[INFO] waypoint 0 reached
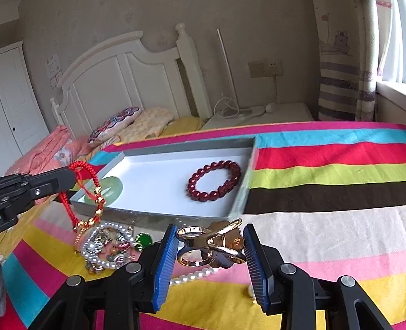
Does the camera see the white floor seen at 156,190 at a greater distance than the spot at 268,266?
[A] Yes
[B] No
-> [A] Yes
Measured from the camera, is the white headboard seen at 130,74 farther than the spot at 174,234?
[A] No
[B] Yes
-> [B] Yes
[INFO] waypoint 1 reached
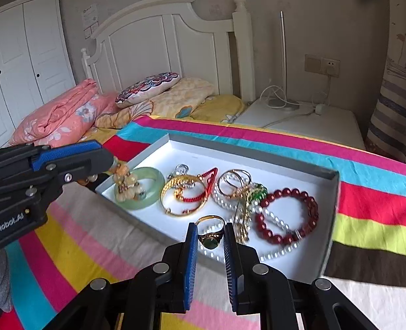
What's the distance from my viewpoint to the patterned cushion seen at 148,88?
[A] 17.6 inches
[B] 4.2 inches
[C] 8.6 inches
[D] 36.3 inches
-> [D] 36.3 inches
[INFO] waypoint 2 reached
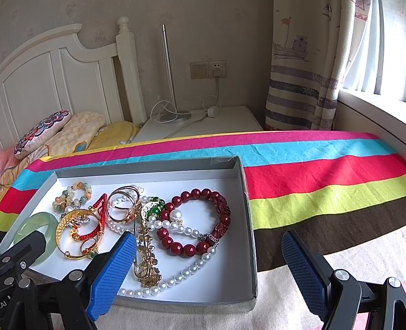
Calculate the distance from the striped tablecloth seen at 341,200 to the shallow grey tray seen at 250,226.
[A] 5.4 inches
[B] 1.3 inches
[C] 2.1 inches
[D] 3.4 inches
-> [A] 5.4 inches
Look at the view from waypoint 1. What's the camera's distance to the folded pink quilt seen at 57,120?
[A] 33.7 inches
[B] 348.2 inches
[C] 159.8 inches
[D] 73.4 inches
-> [A] 33.7 inches
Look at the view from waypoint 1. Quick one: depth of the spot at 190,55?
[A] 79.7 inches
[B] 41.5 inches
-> [B] 41.5 inches
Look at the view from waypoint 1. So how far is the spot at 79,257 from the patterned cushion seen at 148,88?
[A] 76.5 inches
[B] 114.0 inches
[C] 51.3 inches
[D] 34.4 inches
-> [D] 34.4 inches
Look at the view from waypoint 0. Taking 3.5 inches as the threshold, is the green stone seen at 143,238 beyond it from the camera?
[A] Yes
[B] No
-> [A] Yes
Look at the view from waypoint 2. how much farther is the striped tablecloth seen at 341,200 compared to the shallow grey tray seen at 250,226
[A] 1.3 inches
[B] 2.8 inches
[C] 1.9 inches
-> [C] 1.9 inches
